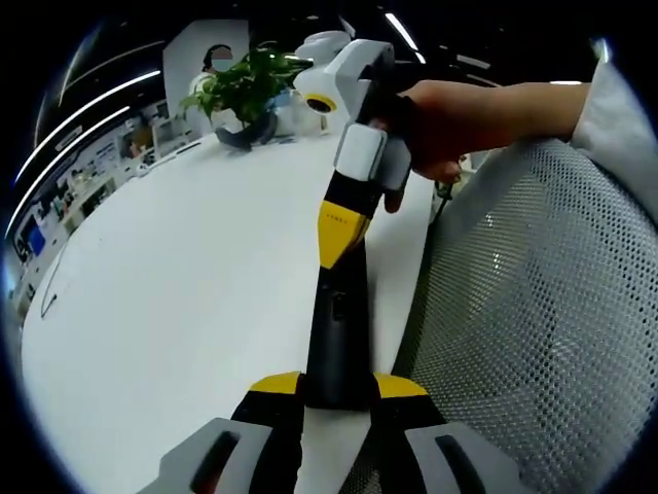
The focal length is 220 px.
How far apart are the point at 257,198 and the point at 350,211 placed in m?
0.205

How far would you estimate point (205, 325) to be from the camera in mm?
146

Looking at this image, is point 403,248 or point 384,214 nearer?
point 403,248

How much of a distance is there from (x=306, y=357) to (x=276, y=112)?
0.616 m

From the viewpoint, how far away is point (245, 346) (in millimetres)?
137

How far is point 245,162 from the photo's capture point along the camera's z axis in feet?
1.315

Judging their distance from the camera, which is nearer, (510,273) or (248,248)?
(510,273)

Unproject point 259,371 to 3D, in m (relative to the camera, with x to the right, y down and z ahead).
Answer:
(-0.054, 0.070, 0.126)

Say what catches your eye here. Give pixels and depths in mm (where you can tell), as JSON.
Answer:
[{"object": "pale sleeve", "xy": [617, 124]}, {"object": "white counter", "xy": [175, 298], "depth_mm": 162}, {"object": "black remote control", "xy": [337, 334], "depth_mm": 125}]

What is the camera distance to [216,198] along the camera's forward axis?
0.954ft

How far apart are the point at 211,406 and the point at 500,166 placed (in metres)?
0.287

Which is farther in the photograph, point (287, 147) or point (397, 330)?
point (287, 147)

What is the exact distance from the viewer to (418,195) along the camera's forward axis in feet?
0.911

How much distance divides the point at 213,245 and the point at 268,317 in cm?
12.2

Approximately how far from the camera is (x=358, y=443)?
93 mm

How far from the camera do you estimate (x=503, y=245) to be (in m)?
0.117

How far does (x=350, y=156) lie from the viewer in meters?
0.107

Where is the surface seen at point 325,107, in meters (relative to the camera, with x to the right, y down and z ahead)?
(-0.012, -0.126, 0.141)
